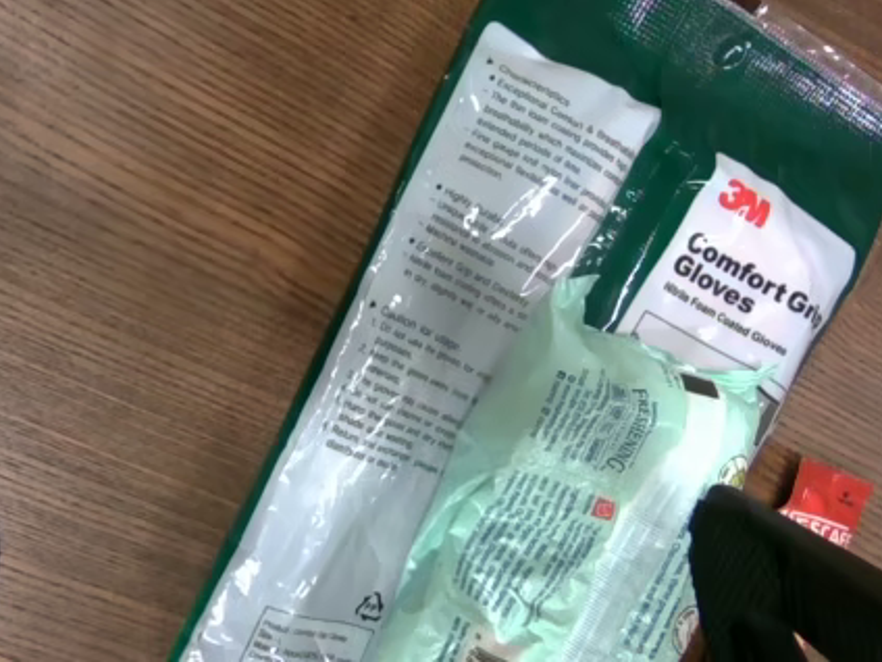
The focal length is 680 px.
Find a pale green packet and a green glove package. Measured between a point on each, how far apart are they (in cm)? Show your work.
Pale green packet: pixel (606, 431), depth ≈ 15.1 cm
Green glove package: pixel (662, 150), depth ≈ 18.0 cm
Difference in the image plane ≈ 7.4 cm
Depth difference = 18.0 - 15.1 = 2.9 cm
Straight-line distance = sqrt(difference in the image plane^2 + depth difference^2) = sqrt(7.4^2 + 2.9^2) = 7.9 cm
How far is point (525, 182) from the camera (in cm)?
17.8
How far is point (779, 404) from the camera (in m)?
0.192
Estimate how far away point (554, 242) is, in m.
0.180
